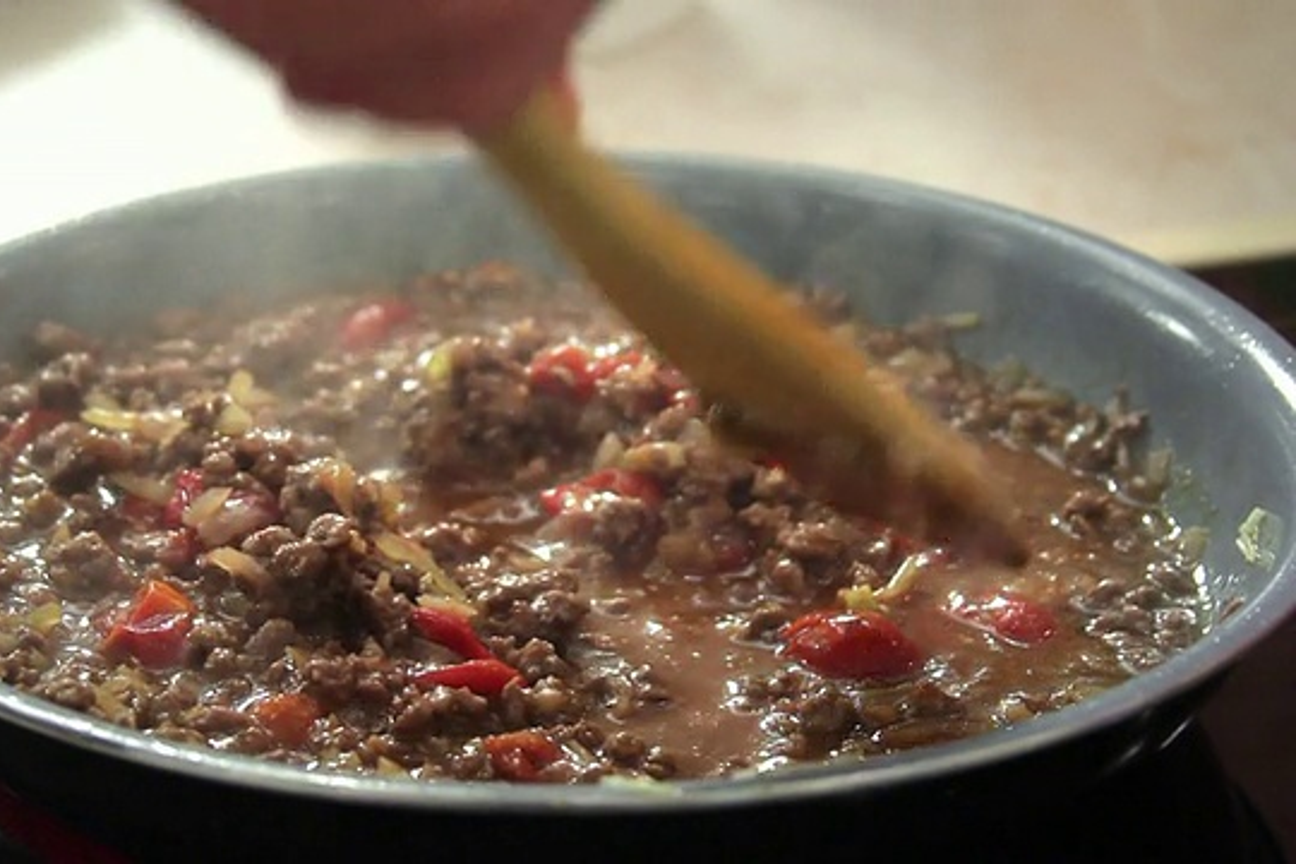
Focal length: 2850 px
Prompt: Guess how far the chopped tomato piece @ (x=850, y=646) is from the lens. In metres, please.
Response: approx. 0.540 m

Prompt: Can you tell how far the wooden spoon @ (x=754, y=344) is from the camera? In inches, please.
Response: approx. 19.6 in

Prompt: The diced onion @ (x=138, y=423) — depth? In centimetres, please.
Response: approx. 61.9 cm

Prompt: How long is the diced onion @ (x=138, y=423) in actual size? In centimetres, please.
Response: approx. 2.3 cm

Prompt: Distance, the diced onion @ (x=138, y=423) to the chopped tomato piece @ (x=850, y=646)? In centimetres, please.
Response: approx. 17.1 cm

